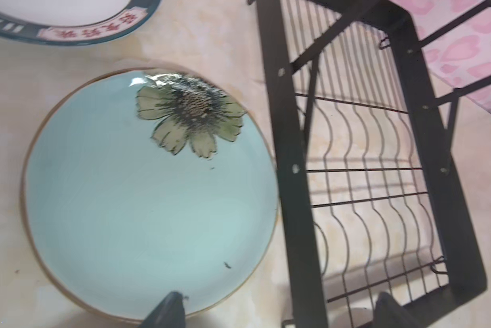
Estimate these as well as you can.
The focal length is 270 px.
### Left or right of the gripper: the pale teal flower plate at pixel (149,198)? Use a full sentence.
To reach the pale teal flower plate at pixel (149,198), the hand has to go left.

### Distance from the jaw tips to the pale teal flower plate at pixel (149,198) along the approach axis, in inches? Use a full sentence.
Along where the gripper points, the separation between its tips and the pale teal flower plate at pixel (149,198) is 5.2 in.

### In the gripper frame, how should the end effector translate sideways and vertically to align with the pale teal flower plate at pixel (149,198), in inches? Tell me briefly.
It's 4.3 in left and 1.9 in down.

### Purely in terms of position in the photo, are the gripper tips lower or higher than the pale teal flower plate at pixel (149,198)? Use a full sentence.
The gripper tips are lower in the photo.

